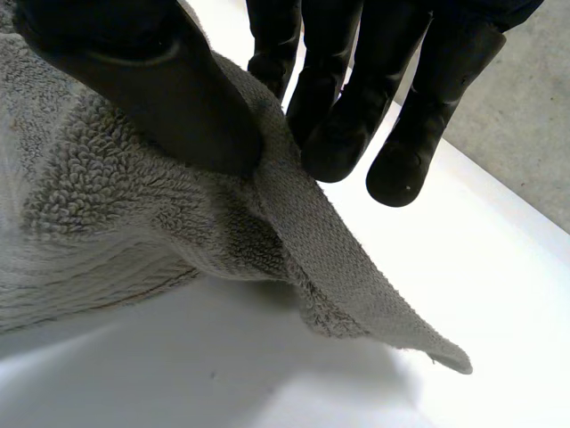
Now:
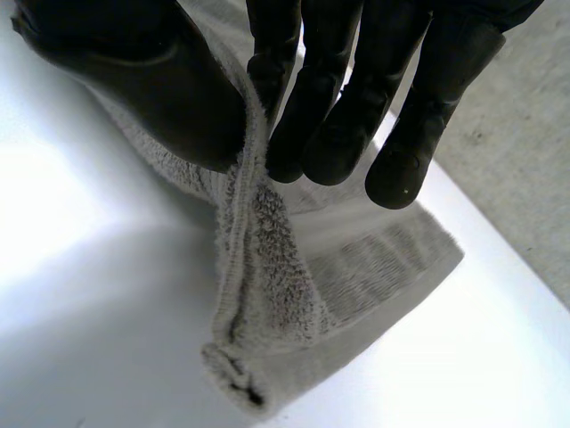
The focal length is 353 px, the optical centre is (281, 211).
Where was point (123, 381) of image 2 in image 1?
[233, 340]
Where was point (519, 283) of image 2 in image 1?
[521, 216]
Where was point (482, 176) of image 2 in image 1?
[466, 126]
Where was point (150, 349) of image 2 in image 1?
[244, 311]
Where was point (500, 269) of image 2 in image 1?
[502, 206]
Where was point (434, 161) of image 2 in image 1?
hidden
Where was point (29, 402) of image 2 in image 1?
[166, 366]
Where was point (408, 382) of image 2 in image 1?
[457, 309]
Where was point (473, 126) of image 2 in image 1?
hidden
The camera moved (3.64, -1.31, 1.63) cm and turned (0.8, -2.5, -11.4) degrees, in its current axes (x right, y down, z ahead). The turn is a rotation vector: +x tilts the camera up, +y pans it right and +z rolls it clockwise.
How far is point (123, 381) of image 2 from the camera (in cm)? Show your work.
Same point in image 1: (233, 340)
Lens distortion: small
With the camera's turn undone = (233, 340) rotated by (-0.8, 2.5, 11.4) degrees = (223, 334)
Parallax in x = 223 − 123 = 100 px
Pixels from centre = 223 − 281 = -58 px
Depth = (focal length × move right − pixels from centre × move ahead) / parallax = (353 × 3.64 − (-58) × 1.63) / 100 = (1284.92 − (-94.54)) / 100 = 1379.46 / 100 = 13.8 cm
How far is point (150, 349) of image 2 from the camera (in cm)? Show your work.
Same point in image 1: (244, 311)
Lens distortion: small
With the camera's turn undone = (244, 311) rotated by (-0.8, 2.5, 11.4) degrees = (240, 308)
Parallax in x = 240 − 150 = 90 px
Pixels from centre = 240 − 281 = -41 px
Depth = (focal length × move right − pixels from centre × move ahead) / parallax = (353 × 3.64 − (-41) × 1.63) / 90 = (1284.92 − (-66.83)) / 90 = 1351.75 / 90 = 15.0 cm
